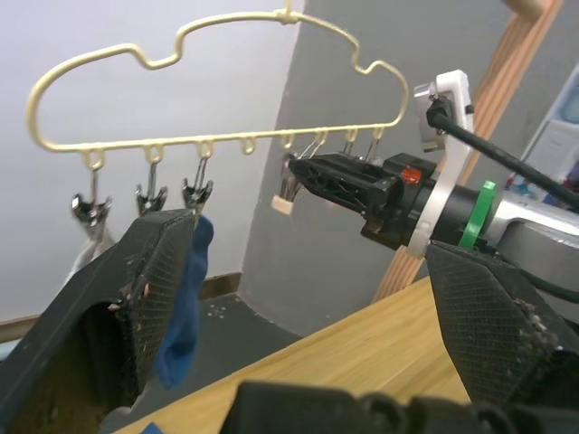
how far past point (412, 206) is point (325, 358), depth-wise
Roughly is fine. About 21 centimetres.
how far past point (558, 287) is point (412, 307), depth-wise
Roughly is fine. About 35 centimetres.
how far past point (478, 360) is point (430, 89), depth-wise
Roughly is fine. About 13 centimetres.
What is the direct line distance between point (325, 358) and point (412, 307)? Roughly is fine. About 17 centimetres.
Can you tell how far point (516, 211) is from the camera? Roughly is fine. About 19 centimetres.
